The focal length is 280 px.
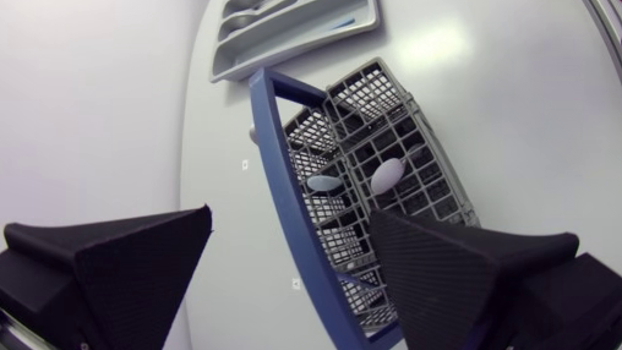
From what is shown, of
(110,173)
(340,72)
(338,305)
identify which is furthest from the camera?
(110,173)

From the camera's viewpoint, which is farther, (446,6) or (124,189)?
(124,189)

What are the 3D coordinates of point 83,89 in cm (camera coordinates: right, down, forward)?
(-53.2, -18.3, 46.7)

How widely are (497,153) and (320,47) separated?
1.026 feet

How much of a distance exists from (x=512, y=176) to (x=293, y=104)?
0.344 metres

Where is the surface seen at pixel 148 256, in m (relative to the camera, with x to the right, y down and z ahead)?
(-0.042, 0.022, 0.062)

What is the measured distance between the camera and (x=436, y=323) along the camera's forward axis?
5.7cm

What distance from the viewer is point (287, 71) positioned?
463 mm

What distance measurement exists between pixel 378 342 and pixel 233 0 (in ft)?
2.169

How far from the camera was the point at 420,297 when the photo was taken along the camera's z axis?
0.218ft

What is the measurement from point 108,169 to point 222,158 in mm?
285

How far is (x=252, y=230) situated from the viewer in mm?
478

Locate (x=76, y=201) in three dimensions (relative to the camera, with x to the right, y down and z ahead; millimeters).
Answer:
(-504, 75, 443)

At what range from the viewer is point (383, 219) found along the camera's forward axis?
0.311 feet

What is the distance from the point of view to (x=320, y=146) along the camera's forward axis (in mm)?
272

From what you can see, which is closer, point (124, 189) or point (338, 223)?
point (338, 223)

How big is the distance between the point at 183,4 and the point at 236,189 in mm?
672

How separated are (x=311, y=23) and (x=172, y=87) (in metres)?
0.459

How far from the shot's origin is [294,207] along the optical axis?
0.145 metres

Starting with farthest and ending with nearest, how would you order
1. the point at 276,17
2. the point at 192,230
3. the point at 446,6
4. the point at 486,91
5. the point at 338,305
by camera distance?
the point at 276,17
the point at 446,6
the point at 486,91
the point at 338,305
the point at 192,230

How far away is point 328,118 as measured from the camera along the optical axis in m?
0.255

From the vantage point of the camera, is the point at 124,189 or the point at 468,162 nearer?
the point at 468,162

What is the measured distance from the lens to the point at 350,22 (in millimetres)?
385
